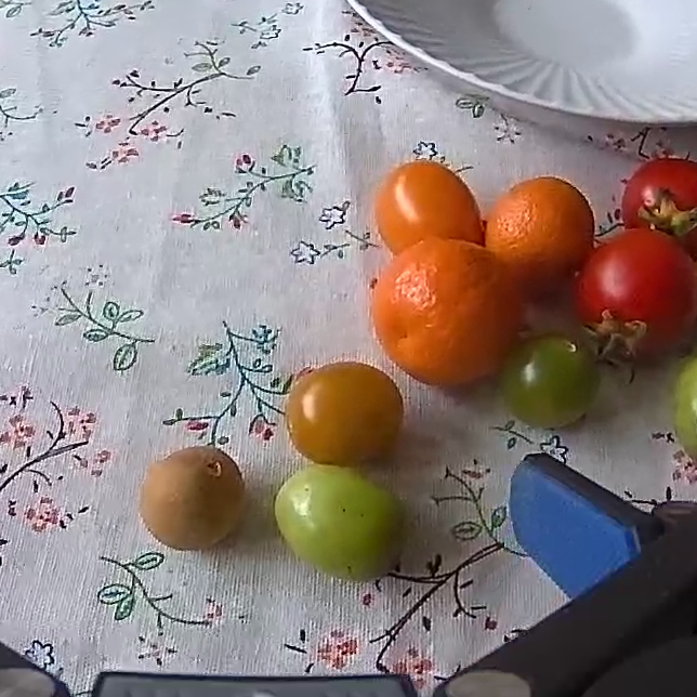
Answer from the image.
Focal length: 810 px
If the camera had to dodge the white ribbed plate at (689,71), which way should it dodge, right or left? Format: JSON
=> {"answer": "left"}
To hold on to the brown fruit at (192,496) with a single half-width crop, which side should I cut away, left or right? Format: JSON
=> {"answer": "right"}
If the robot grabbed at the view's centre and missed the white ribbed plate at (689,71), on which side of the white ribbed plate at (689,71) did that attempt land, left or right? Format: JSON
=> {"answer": "left"}
